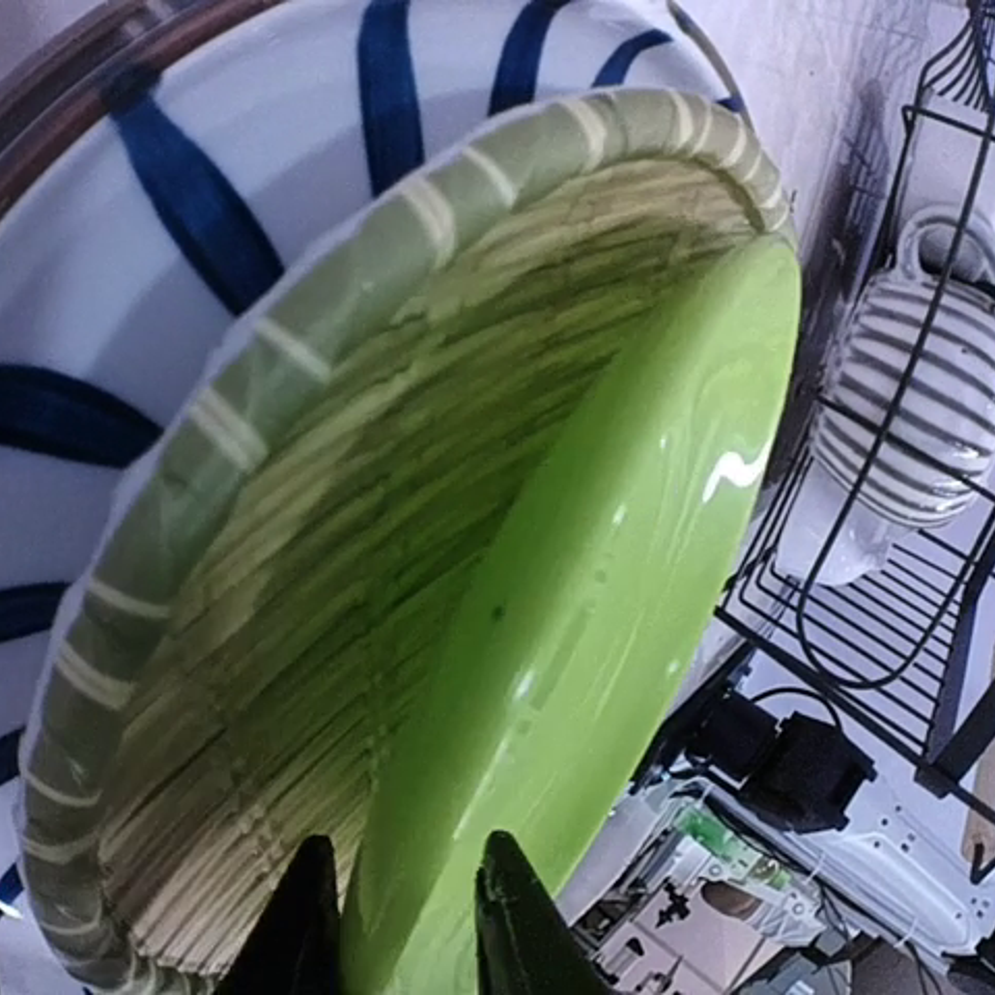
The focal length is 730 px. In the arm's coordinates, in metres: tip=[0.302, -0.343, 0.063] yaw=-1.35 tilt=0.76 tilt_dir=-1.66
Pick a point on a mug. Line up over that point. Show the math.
Mug: at (956, 415)
Going straight down, the gripper lands at: (316, 773)
Gap right in the picture ≈ 0.236 m
Gap up in the picture ≈ -0.008 m, after correcting for the viewing angle (in raw pixels, the point is above the landing spot)
Picture right, in the arm's axes = (cos(yaw), sin(yaw)) = (cos(-1.35), sin(-1.35)) = (0.219, -0.976)
Picture up, in the arm's axes = (-sin(yaw), cos(yaw)) = (0.976, 0.219)
Move = gap right × picture right + gap up × picture up = 0.236 × (0.219, -0.976) + (-0.008) × (0.976, 0.219) = (0.044, -0.232) m
Target = tip + move = (0.302, -0.343) + (0.044, -0.232) = (0.346, -0.575) m
Length of the move = √(0.044² + (-0.232)²) = 0.236 m
Lined up before moving (within 0.02 m)? 0.236 ≥ 0.02, so no
